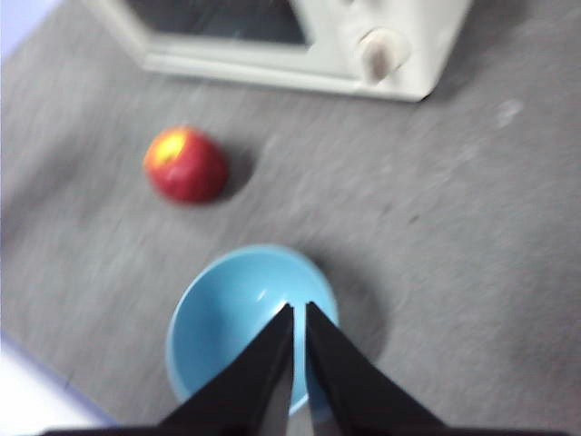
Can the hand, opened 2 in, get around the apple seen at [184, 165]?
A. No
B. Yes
A
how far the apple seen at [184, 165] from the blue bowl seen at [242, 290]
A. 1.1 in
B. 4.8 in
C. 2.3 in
B
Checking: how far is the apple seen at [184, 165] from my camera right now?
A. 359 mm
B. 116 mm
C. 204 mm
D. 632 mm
A
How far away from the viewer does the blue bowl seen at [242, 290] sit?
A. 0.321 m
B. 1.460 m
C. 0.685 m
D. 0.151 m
A
